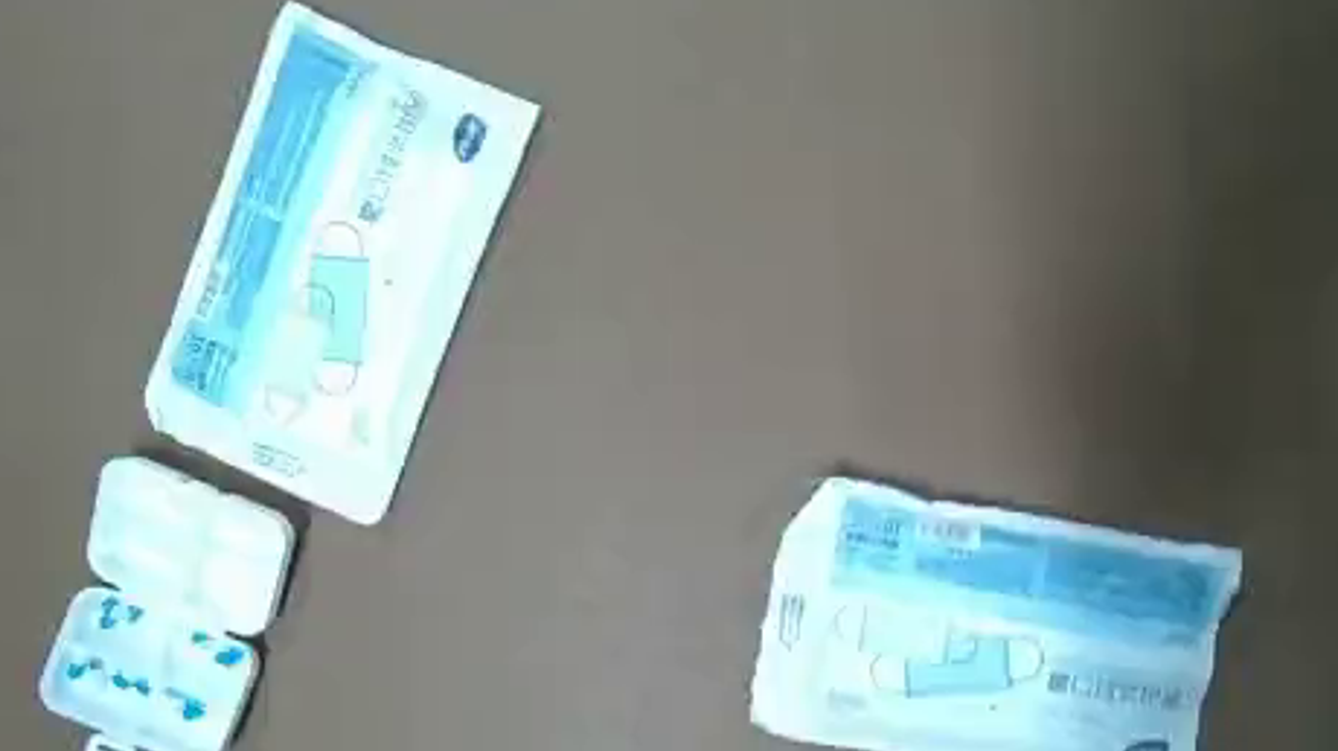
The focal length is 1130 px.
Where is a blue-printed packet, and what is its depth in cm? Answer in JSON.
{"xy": [370, 167], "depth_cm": 59.6}
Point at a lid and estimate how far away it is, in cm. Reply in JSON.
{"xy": [184, 545], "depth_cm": 62.3}
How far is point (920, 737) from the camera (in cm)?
61.2
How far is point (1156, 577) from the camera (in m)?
0.597
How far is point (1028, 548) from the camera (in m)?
0.595
